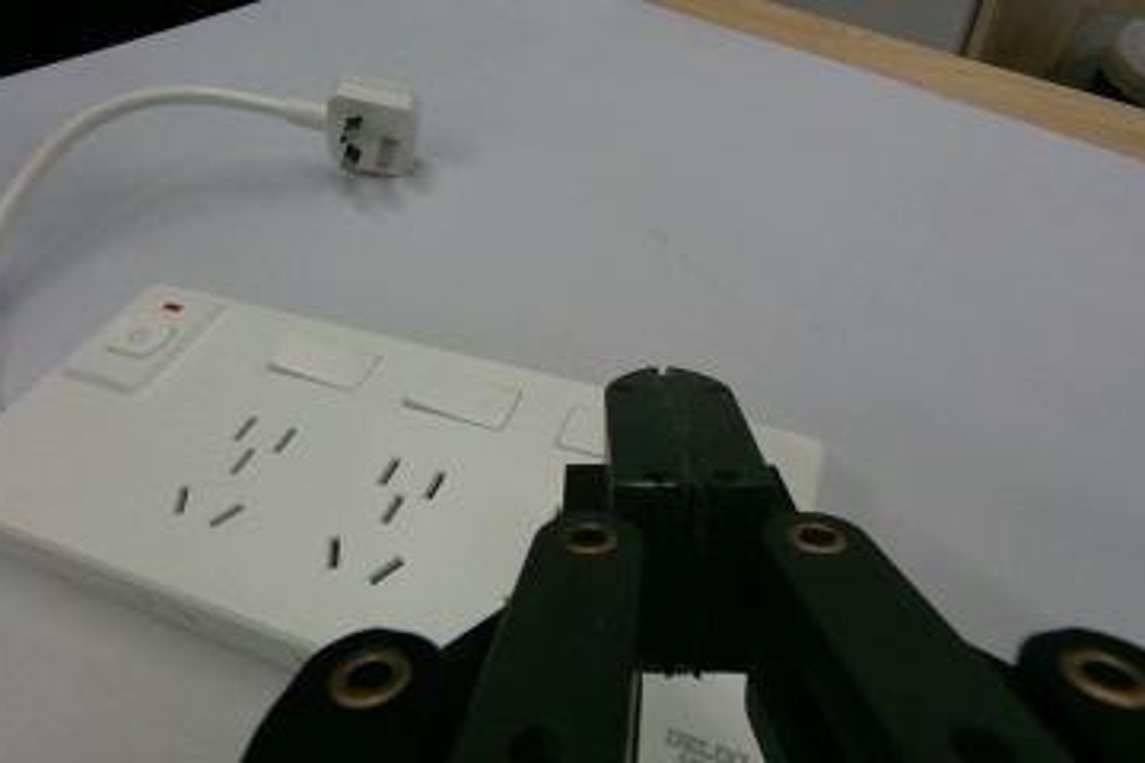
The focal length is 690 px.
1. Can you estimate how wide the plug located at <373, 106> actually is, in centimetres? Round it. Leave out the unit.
4
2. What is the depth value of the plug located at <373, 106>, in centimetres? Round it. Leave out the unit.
28
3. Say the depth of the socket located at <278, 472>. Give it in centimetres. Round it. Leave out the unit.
17
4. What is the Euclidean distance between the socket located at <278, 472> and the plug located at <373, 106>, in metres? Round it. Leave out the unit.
0.17
